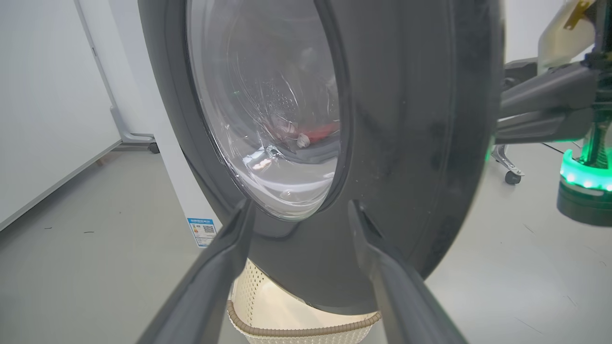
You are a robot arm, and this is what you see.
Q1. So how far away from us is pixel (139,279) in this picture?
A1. 60.3 cm

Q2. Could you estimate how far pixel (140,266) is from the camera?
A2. 63.6 cm

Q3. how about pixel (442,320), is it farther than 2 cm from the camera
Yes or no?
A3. yes

